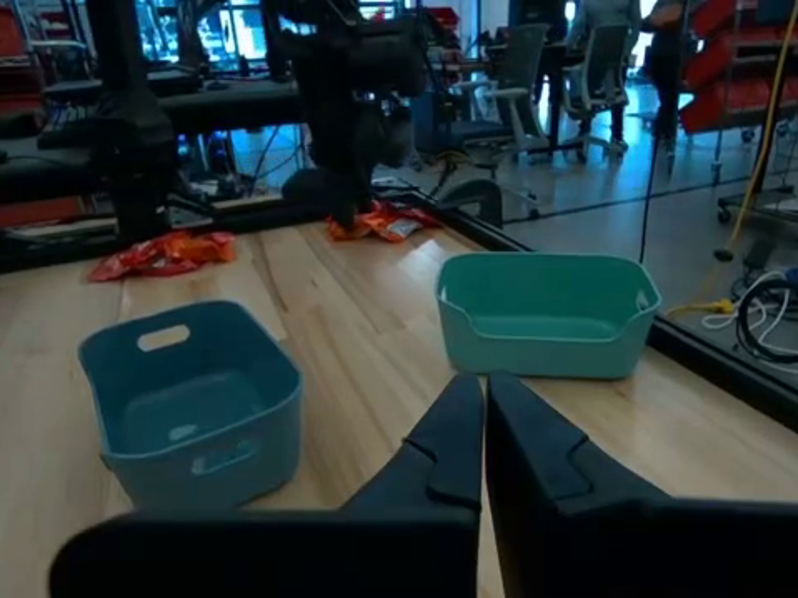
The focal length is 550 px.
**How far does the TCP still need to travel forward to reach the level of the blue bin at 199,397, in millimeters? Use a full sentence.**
To be level with the blue bin at 199,397, the gripper must still advance 237 mm.

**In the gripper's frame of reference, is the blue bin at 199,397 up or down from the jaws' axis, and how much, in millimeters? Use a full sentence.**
The up/down offset of the blue bin at 199,397 from the tool axis, in the gripper frame, is 139 mm down.

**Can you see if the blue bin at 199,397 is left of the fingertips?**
Yes.

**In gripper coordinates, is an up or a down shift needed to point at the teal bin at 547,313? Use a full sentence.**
In gripper coordinates, pointing straight at the teal bin at 547,313 requires the gripper to move down.

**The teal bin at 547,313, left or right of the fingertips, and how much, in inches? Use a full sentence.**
Centering the tool tip on the teal bin at 547,313 calls for a sideways translation of 3.9 in right.

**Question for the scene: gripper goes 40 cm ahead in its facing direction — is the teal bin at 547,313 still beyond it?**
No.

